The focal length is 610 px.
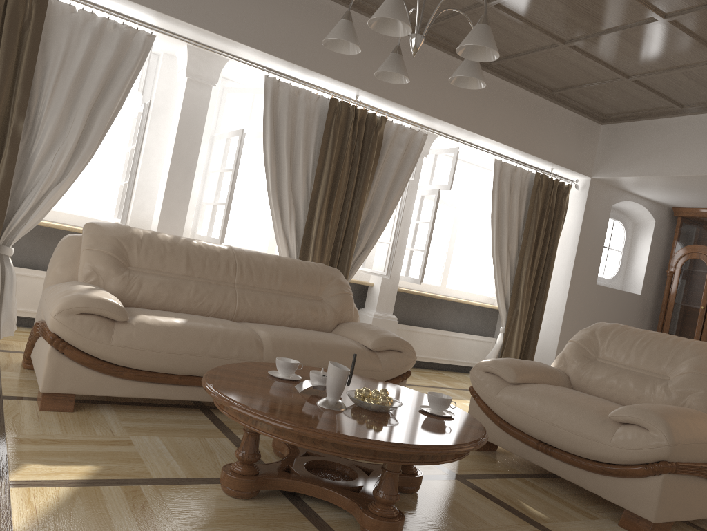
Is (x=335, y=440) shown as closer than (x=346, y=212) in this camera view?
Yes

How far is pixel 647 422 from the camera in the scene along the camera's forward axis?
2755mm

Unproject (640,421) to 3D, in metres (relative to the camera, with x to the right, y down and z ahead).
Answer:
(1.31, 0.71, 2.79)

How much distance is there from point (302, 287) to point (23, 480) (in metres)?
2.23

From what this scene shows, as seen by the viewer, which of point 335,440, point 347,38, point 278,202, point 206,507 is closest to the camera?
point 335,440

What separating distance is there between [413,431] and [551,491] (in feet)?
4.42

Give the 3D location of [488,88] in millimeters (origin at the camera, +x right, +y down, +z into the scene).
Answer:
(1210, -1582, 5490)

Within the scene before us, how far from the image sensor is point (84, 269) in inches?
131

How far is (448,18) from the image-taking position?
180 inches

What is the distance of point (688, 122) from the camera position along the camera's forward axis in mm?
5529

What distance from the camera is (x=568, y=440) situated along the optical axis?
120 inches

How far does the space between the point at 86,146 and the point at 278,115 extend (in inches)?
55.7

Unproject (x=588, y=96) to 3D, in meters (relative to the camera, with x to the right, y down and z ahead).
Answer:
(2.19, -1.57, 5.69)

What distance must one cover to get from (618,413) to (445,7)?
306 cm

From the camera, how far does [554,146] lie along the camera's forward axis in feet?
19.7

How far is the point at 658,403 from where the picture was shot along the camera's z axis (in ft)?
10.6

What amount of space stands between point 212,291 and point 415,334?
3115 millimetres

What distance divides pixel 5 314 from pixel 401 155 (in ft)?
10.5

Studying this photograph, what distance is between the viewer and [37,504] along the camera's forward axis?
6.29 feet

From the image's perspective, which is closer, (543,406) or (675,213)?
(543,406)

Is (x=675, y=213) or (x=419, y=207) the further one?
(x=675, y=213)

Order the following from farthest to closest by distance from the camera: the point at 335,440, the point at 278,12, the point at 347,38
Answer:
the point at 278,12 → the point at 347,38 → the point at 335,440

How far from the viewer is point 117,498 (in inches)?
81.5
